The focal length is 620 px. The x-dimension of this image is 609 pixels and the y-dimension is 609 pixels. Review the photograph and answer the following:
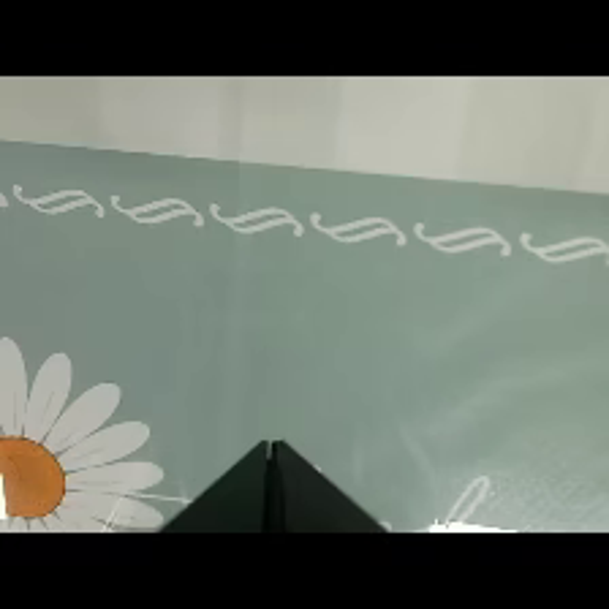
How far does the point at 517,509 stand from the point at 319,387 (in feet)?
0.311

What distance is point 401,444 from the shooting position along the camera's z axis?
0.248 metres

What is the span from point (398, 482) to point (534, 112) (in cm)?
14.5

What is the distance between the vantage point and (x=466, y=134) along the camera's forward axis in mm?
213

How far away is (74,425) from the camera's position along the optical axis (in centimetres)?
26.2

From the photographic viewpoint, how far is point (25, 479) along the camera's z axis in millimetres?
272

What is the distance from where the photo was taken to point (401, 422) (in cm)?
24.6

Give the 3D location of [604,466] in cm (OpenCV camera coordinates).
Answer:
(13.3, 4.9, 24.4)

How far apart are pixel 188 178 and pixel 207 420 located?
96 millimetres

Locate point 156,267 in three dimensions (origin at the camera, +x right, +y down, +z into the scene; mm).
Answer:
(-41, -27, 240)

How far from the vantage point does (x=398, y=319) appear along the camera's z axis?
235mm

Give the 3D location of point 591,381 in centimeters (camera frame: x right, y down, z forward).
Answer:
(12.2, 1.6, 23.4)

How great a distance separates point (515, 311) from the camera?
0.753 ft

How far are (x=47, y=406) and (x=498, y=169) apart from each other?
19.8 centimetres

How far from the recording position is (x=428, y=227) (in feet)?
0.735

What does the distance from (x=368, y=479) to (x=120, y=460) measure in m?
0.104

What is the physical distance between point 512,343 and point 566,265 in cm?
3.4

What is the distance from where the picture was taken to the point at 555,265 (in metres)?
0.223
